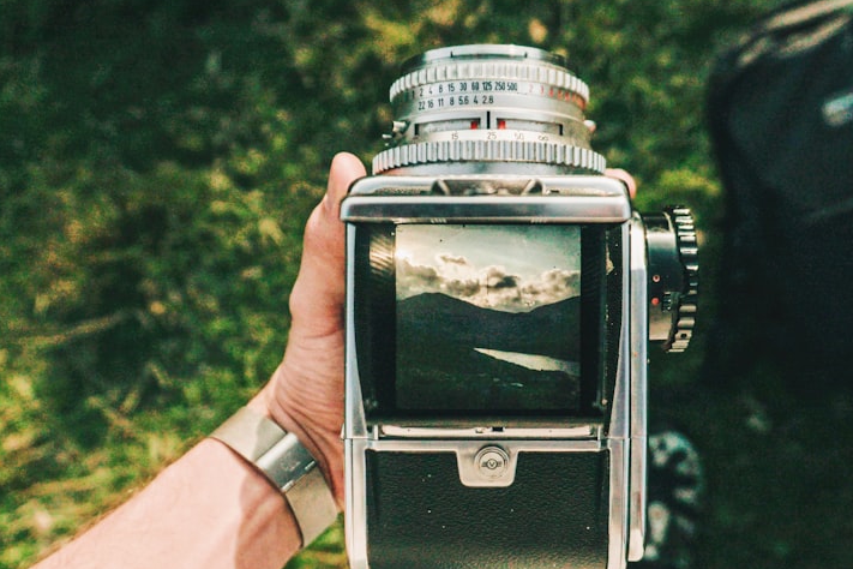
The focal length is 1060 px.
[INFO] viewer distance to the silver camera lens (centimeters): 33.4
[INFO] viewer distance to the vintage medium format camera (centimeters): 32.1
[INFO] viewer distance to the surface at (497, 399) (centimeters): 32.4
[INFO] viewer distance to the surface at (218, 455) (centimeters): 40.1
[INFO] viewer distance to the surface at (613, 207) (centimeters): 31.1
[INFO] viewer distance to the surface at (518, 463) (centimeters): 33.6
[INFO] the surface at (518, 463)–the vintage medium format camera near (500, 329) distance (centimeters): 4.6
